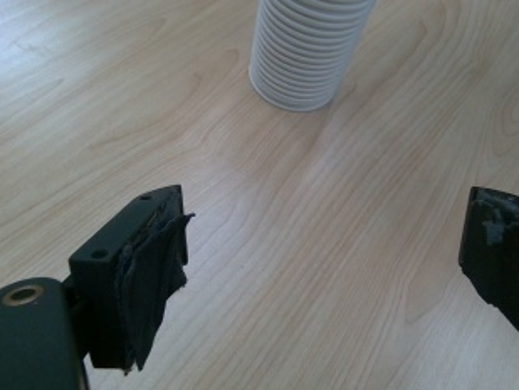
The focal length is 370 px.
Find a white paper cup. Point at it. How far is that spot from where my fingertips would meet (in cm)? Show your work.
Where the fingertips would meet: pixel (319, 208), depth ~ 11.2 cm
White paper cup: pixel (308, 29), depth ~ 22.1 cm
Ahead = object depth - fingertip depth = 22.1 - 11.2 = 10.9 cm
Right of the fingertips ~ 0.3 cm
Down from the fingertips ~ -10.7 cm
Total distance = sqrt(ahead**2 + right**2 + down**2) = sqrt(10.9**2 + 0.3**2 + (-10.7)**2) = 15.3 cm
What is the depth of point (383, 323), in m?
0.219
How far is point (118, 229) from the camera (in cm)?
7.5
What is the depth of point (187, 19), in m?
0.307
